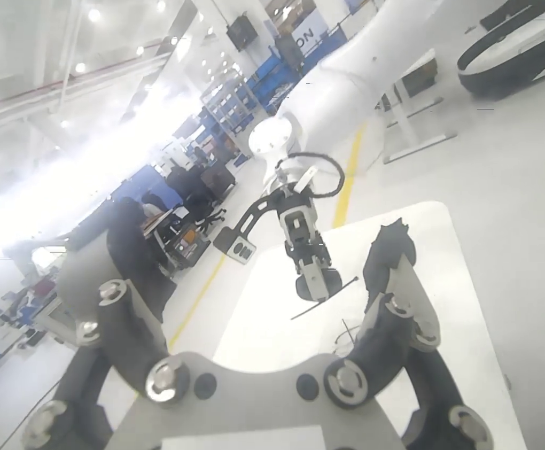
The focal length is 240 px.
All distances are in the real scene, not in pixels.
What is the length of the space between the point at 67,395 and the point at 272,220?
8.676 feet

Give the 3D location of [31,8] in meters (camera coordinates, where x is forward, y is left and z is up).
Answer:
(3.488, 3.893, 3.488)

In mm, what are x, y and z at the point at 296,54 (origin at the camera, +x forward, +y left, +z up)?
(5557, -548, 4048)

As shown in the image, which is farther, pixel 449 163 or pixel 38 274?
pixel 38 274

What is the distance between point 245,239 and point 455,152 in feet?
6.339

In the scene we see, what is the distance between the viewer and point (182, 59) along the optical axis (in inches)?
230.41

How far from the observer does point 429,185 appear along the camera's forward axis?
162.1 cm

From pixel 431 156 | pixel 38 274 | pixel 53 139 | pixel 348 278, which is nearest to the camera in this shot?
pixel 348 278

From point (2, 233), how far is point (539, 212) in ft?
24.499

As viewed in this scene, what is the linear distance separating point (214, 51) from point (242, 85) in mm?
1346

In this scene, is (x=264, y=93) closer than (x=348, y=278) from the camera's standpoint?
No

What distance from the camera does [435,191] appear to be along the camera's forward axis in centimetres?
155.1

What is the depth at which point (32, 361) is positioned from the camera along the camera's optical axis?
4.372m

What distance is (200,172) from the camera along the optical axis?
446.9 centimetres

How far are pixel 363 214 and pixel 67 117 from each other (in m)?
6.962

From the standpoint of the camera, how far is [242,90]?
18.151ft

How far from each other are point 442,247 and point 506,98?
2.084 m

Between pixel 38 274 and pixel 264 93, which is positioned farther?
pixel 264 93

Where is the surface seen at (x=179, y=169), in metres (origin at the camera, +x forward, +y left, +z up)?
(4.030, 1.636, 0.971)

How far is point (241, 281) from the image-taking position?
218.0 centimetres

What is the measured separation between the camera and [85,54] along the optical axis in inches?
184.86

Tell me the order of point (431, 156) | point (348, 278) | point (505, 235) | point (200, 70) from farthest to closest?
point (200, 70), point (431, 156), point (505, 235), point (348, 278)

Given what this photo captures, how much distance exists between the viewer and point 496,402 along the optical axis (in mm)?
303
